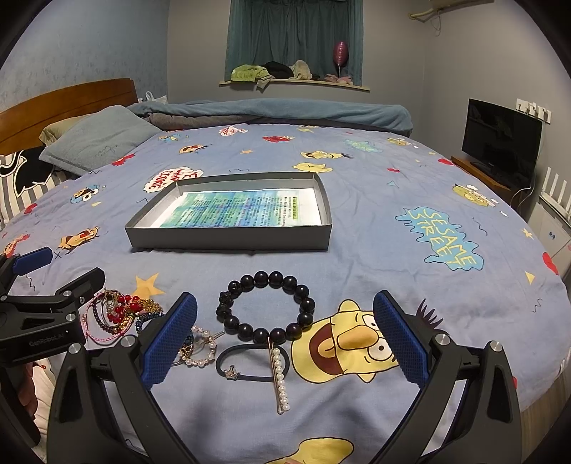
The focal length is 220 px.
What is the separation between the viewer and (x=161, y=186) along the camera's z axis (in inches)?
18.57

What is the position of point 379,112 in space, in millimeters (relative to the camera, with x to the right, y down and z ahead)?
(571, -716, 1062)

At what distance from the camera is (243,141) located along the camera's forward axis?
80.6 centimetres

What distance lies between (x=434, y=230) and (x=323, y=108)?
1.089m

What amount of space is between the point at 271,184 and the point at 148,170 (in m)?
0.445

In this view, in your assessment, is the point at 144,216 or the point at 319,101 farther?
the point at 319,101

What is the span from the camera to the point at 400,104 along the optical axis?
192.5cm

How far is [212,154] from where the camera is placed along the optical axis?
0.674m

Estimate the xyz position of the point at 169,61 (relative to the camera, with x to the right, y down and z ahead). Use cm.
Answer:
(-131.2, -199.8, 168.7)

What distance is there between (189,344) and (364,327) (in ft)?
0.541

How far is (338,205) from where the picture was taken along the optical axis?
1.201ft

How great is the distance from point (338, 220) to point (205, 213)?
220mm

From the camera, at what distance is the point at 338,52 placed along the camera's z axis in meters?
1.973

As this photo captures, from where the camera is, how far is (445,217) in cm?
33.3

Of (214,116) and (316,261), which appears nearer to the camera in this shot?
(316,261)

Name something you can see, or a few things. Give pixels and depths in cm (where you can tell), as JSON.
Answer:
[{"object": "grey box", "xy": [228, 239], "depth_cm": 26.4}, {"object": "light blue bedsheet", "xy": [375, 257], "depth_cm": 25.7}, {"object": "white pearl clip", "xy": [280, 378], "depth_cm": 15.2}, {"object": "black bead bracelet", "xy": [266, 307]}]

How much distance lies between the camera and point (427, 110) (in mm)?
1762

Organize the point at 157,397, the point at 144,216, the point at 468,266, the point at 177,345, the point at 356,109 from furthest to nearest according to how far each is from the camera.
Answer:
the point at 356,109 > the point at 144,216 > the point at 468,266 > the point at 157,397 > the point at 177,345
